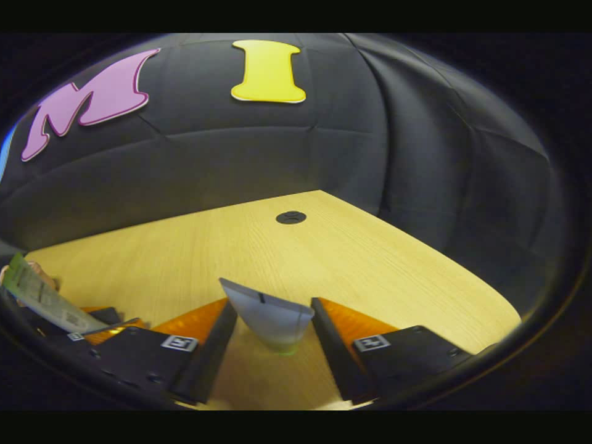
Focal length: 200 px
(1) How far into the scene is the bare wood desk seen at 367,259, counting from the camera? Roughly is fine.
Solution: 25 cm.
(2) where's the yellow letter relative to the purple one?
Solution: The yellow letter is to the right of the purple one on the black backdrop.
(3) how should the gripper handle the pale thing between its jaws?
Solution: Close the jaws slowly and squeeze lightly, since it looks thin-walled and could deform.
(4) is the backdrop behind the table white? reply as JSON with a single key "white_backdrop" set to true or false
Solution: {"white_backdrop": false}
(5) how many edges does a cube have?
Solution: A cube has 12 edges.
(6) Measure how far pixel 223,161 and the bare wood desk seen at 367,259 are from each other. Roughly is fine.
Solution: 35 cm.
